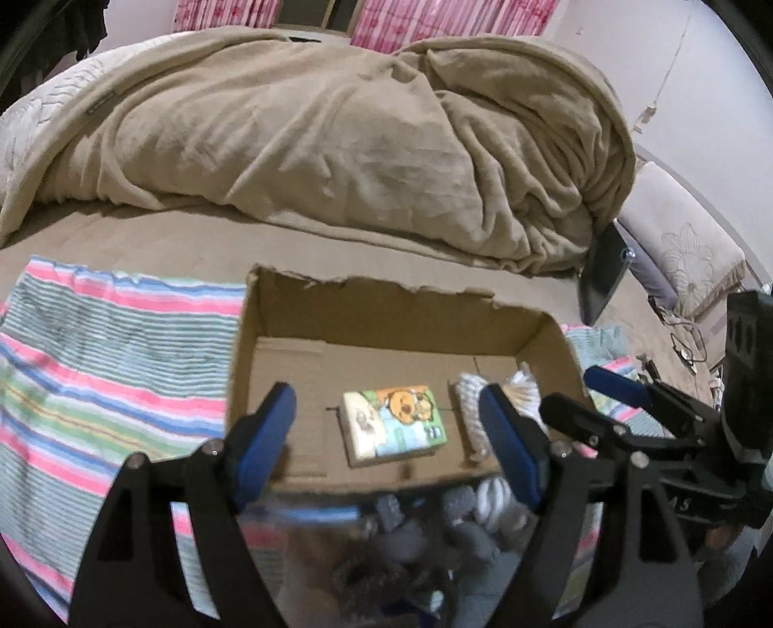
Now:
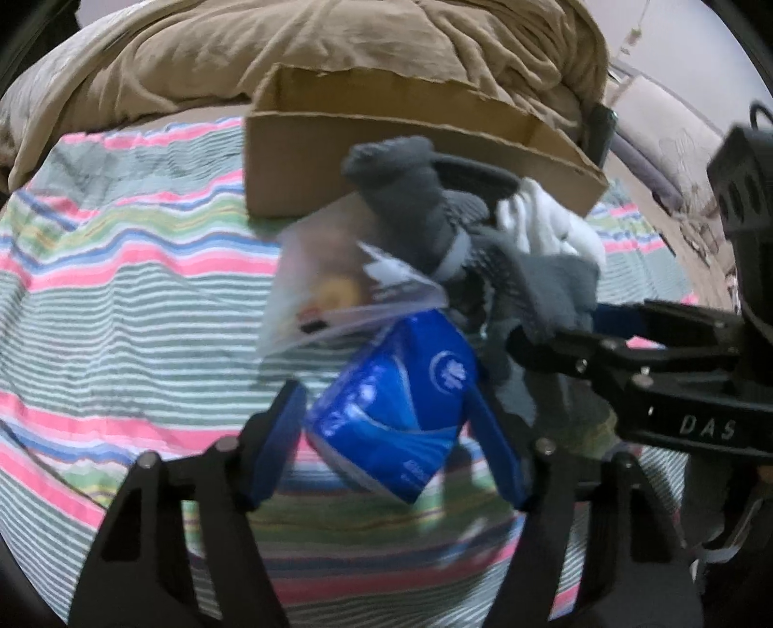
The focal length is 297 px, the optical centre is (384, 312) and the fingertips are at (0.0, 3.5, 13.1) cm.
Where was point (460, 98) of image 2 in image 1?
[472, 309]
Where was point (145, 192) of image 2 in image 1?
[124, 378]
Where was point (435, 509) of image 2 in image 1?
out of view
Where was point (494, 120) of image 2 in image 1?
[502, 329]
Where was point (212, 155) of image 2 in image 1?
[189, 347]
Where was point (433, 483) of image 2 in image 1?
out of view
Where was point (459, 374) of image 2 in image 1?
out of view
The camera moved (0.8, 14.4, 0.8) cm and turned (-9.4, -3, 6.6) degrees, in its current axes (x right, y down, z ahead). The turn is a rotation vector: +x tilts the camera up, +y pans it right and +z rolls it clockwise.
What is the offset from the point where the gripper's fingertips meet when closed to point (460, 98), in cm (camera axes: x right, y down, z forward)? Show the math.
Same point in image 1: (472, 309)
Lens distortion: too large to triangulate
Depth by eye ≈ 20.8 cm
Right of the camera ≈ 6.8 cm
Down from the camera ≈ -19.2 cm
Offset = (right, down, depth) - fingertips = (6.8, -19.2, 20.8) - (0.0, 3.5, 13.1) = (6.8, -22.7, 7.7) cm
Between the fingers? no
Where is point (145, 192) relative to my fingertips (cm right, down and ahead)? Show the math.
Same point in image 1: (124, 378)
Lens distortion: too large to triangulate
Depth by eye ≈ 16.7 cm
Right of the camera ≈ -19.5 cm
Down from the camera ≈ -9.8 cm
Offset = (right, down, depth) - fingertips = (-19.5, -9.8, 16.7) - (0.0, 3.5, 13.1) = (-19.5, -13.3, 3.6) cm
Between the fingers? no
